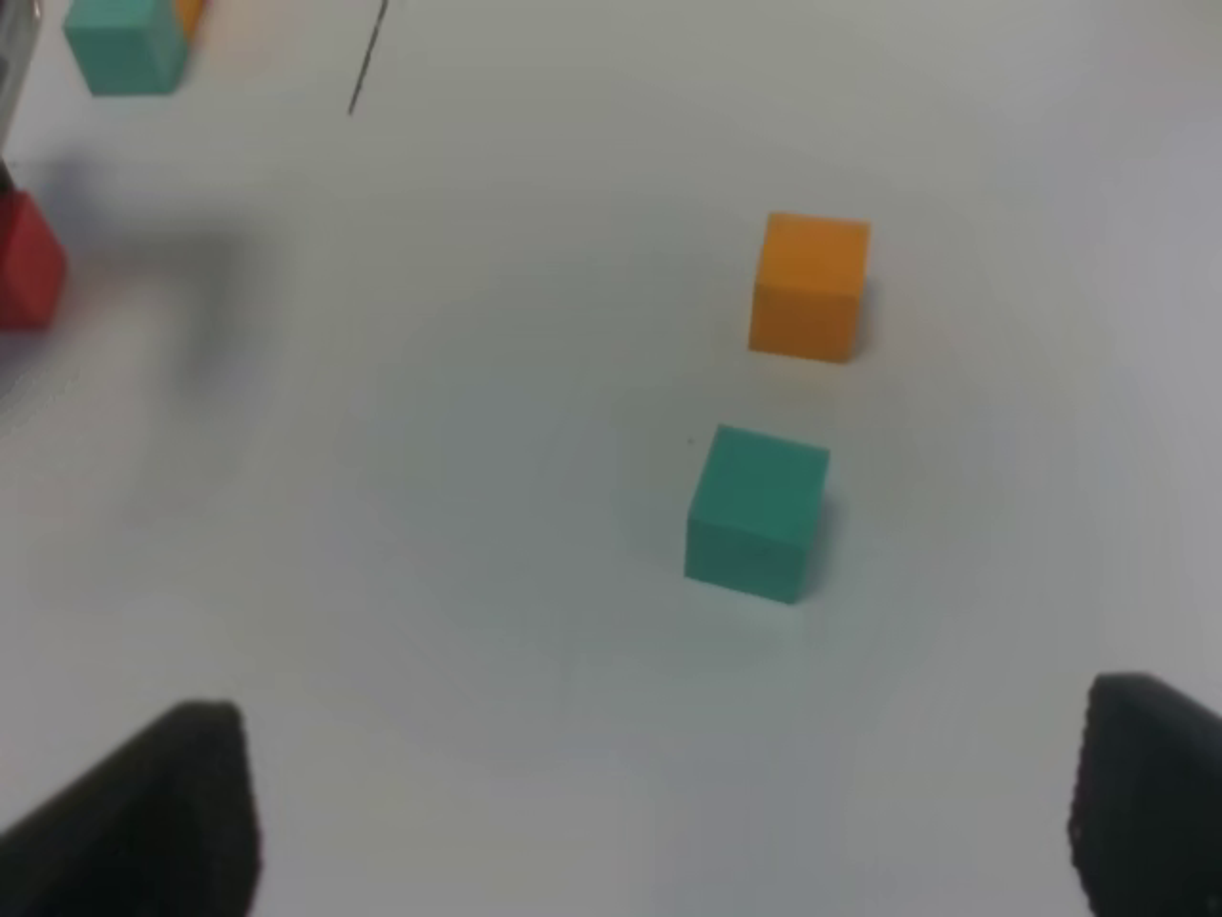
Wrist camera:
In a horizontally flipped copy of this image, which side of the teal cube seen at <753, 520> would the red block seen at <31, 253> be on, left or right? Right
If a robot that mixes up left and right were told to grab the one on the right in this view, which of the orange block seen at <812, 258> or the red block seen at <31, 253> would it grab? The red block
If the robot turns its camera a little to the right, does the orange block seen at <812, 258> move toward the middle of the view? Yes
